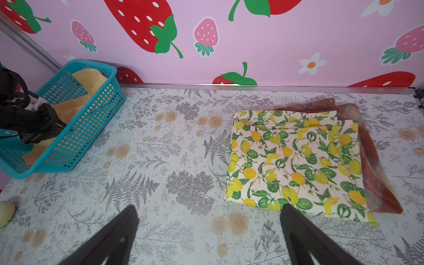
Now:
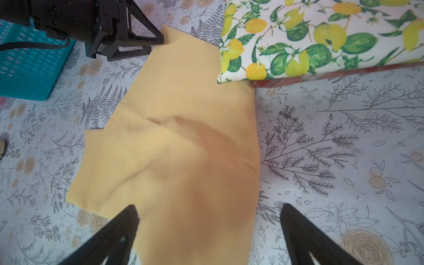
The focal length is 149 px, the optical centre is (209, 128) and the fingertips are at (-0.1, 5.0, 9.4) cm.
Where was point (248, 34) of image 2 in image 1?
[245, 178]
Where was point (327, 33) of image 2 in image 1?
[289, 193]
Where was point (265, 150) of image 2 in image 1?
[254, 254]
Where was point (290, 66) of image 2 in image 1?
[269, 206]
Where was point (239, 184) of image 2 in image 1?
out of view
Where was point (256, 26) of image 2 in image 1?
[250, 174]
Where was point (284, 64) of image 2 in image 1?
[266, 204]
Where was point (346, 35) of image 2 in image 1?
[298, 198]
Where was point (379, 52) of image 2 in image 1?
[314, 211]
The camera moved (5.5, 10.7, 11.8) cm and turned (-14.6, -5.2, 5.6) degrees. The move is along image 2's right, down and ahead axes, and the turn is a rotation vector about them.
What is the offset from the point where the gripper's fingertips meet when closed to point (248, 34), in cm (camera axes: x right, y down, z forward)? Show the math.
In image 1: (245, 178)
Lens distortion: small, but non-square pixels can throw off triangulation
Depth ≈ 16.7 cm
Right of the camera ≈ 4.5 cm
Down from the camera ≈ -9.9 cm
Offset = (right, down, depth) − fingertips = (4.5, -9.9, 16.7) − (-0.1, 5.0, 9.4) = (4.6, -14.9, 7.3) cm
If I closed now, would that point be between the fingertips? no
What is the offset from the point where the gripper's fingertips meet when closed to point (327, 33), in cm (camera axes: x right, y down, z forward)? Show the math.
In image 1: (289, 193)
Lens distortion: small, but non-square pixels can throw off triangulation
Depth ≈ 14.0 cm
Right of the camera ≈ 11.2 cm
Down from the camera ≈ -8.4 cm
Offset = (right, down, depth) − fingertips = (11.2, -8.4, 14.0) − (-0.1, 5.0, 9.4) = (11.3, -13.4, 4.6) cm
If I closed now, would that point be between the fingertips? no
